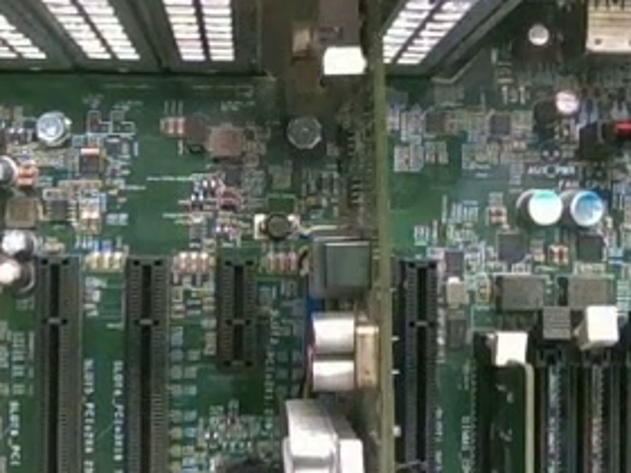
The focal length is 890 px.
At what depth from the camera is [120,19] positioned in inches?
6.29

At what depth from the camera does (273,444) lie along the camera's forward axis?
20.7 centimetres

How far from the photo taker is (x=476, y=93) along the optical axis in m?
0.21

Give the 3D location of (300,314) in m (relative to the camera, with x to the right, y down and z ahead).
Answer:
(-0.004, 0.018, 0.208)

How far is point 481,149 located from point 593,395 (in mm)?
63

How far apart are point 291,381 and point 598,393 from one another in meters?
0.07

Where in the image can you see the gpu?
(366,347)

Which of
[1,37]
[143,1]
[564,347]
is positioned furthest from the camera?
[564,347]

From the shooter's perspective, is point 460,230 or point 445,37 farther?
point 460,230

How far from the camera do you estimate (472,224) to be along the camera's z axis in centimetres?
21.2

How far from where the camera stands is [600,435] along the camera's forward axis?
211 millimetres

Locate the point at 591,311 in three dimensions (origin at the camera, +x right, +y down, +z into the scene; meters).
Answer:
(0.060, 0.016, 0.195)

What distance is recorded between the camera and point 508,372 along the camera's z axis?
191 mm

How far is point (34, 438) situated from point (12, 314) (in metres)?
0.03

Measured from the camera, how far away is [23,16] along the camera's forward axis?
0.16 meters

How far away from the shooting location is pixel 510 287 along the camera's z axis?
20.9cm

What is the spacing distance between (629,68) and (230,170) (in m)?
0.10

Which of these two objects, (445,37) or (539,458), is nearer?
(445,37)
